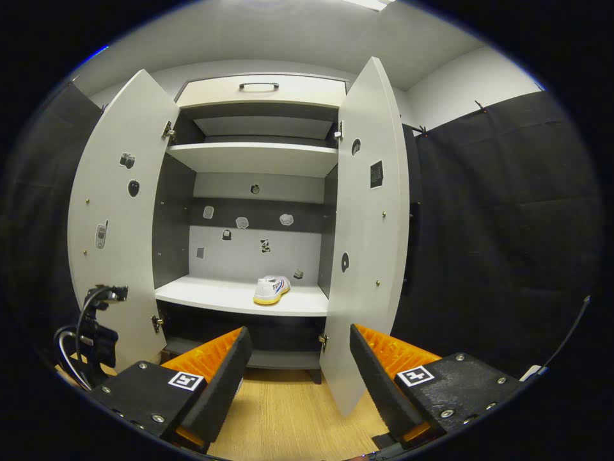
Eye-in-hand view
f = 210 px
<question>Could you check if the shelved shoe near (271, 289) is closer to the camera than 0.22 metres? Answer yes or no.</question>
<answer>No</answer>
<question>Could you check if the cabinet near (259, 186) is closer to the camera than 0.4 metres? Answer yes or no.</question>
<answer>No</answer>
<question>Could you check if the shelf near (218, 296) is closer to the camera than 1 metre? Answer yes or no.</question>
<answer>Yes</answer>
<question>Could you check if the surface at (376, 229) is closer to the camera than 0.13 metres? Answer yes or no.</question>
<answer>No</answer>
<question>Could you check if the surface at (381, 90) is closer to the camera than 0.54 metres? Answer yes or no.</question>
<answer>Yes</answer>
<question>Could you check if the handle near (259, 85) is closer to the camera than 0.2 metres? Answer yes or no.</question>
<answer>No</answer>
